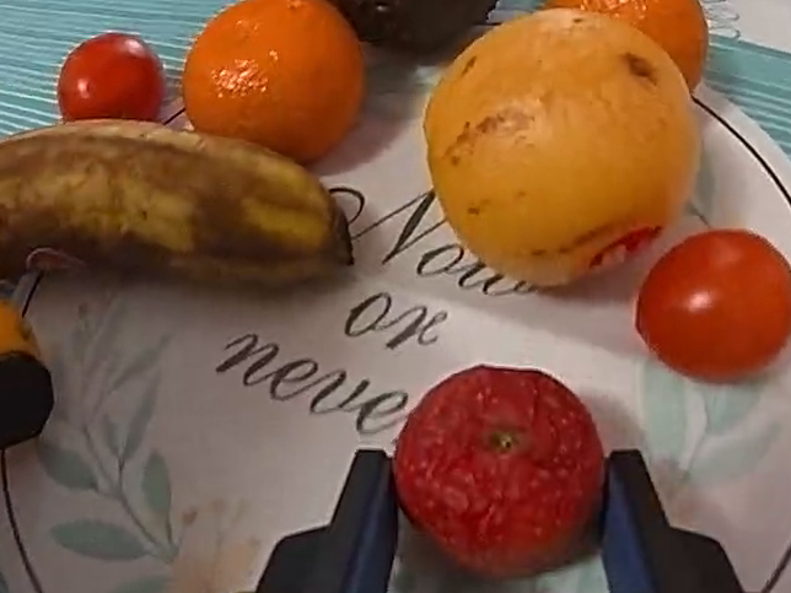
Operator: Would pushing the tomato near (717,302) to the right, as seen from the camera, move it toward the bumpy red fruit near (499,468)?
Robot: no
Operator: Looking at the front of a transparency of this image, is the large yellow-orange fruit near (560,149) on the right or left of the tomato near (717,302)?
Robot: left
Operator: To reach the large yellow-orange fruit near (560,149) from the image centre, should the gripper move away from or towards the image's right edge?
Robot: towards
Operator: In OpenGL-style texture coordinates with v = 0 at the bottom of the image, which has the greater v, the large yellow-orange fruit near (560,149) or the bumpy red fruit near (499,468)?
Robot: the large yellow-orange fruit
